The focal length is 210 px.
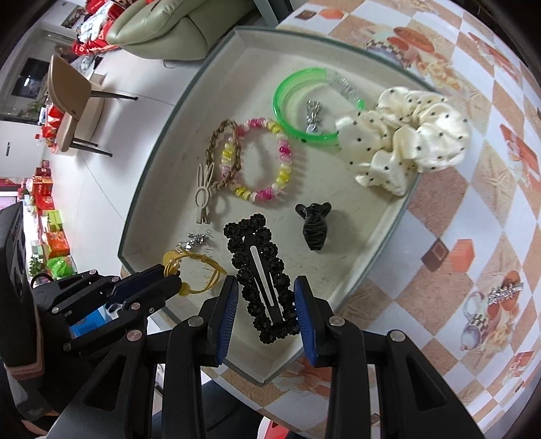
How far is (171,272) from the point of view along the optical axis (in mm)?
161

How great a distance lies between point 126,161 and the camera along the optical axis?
1057 mm

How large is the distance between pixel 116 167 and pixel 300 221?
57.62 inches

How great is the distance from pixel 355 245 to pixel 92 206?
1.82 metres

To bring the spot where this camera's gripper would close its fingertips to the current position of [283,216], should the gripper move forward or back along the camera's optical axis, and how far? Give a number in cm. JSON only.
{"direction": "forward", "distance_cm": 3.8}

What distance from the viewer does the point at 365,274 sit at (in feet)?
0.40

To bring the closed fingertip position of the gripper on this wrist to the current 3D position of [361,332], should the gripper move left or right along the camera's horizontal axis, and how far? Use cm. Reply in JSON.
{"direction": "right", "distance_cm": 3.7}

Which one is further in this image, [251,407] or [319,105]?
[251,407]

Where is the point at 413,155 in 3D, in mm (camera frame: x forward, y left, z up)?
(93, -86, 44)

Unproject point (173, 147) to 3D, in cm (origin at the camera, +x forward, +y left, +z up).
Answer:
(19.0, 9.5, 8.7)

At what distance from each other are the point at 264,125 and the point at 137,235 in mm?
182

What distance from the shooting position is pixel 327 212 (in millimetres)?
147

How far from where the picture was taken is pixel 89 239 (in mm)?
1273

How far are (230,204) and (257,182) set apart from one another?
0.03 metres

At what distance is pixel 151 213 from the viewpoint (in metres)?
0.21

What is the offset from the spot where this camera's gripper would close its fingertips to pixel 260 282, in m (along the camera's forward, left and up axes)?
(-0.008, 0.004, 0.006)

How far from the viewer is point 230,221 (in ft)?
0.60

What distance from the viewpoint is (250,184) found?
0.17 meters

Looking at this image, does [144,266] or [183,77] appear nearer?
[144,266]

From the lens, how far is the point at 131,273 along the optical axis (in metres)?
0.19

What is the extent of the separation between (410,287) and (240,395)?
218 millimetres

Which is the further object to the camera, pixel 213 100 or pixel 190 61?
pixel 190 61

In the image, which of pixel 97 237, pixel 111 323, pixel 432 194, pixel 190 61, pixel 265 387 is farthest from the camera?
pixel 97 237

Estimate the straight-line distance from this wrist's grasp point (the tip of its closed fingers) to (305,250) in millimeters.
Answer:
50

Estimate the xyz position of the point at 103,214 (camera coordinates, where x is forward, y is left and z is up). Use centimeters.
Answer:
(116.5, 115.8, 11.4)

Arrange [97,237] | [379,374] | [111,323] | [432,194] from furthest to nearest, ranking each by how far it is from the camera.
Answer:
[97,237] → [432,194] → [111,323] → [379,374]

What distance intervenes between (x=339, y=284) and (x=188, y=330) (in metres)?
0.12
